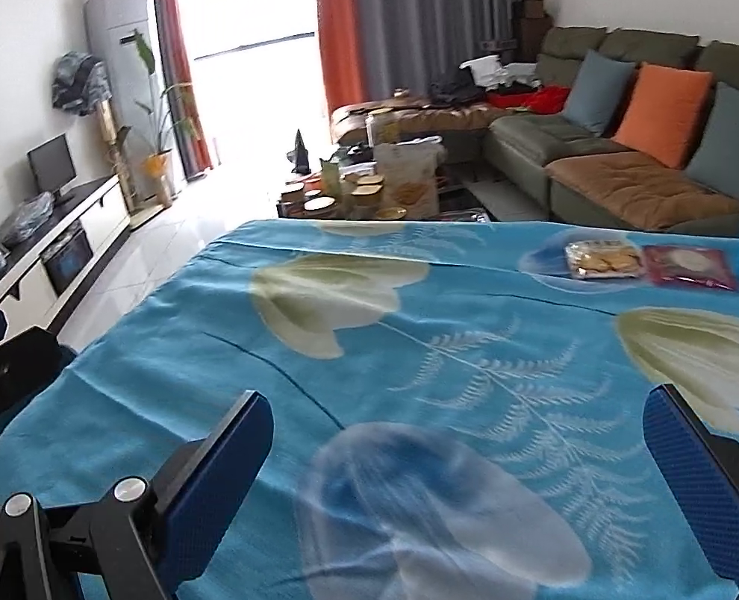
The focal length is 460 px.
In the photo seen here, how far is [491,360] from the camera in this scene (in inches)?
11.42

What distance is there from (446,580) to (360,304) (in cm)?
22.6

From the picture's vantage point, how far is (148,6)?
2.62 metres

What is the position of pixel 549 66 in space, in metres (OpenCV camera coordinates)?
(1.088, -1.478, 2.459)

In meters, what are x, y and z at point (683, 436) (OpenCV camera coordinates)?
(0.065, 0.031, 0.078)

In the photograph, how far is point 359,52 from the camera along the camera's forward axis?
10.703 feet

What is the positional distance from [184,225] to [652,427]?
9.817 ft

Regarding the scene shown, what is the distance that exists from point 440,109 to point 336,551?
8.462 ft

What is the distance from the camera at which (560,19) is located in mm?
2739

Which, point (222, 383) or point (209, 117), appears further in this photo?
point (209, 117)

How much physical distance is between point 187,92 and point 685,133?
3.44 meters

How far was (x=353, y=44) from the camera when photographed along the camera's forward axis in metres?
3.19

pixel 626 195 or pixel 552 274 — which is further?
pixel 626 195

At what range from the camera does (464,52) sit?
329.2 centimetres

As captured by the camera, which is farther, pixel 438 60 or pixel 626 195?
pixel 438 60

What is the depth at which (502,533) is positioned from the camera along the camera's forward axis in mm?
189

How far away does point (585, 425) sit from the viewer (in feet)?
0.76

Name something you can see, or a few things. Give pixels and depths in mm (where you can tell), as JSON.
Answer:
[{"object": "white TV cabinet", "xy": [50, 251]}, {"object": "clear biscuit packet", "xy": [604, 260]}, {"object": "purple wrapper", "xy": [690, 268], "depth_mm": 323}, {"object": "cluttered coffee table", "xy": [371, 188], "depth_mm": 1098}, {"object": "blue floral tablecloth", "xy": [453, 348], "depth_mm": 306}]
